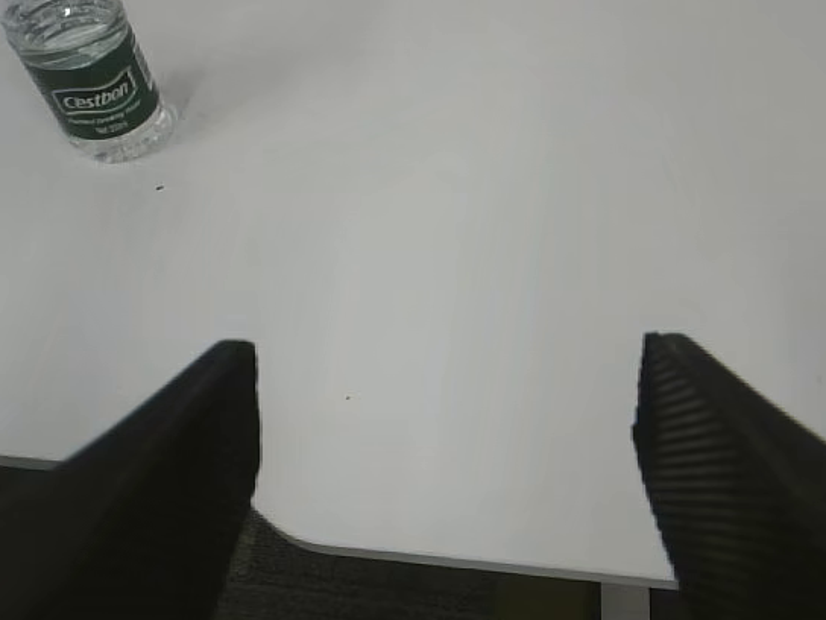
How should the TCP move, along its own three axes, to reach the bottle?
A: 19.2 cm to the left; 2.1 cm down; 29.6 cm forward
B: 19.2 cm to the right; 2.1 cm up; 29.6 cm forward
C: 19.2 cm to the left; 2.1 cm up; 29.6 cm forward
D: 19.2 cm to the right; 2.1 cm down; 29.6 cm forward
C: 19.2 cm to the left; 2.1 cm up; 29.6 cm forward
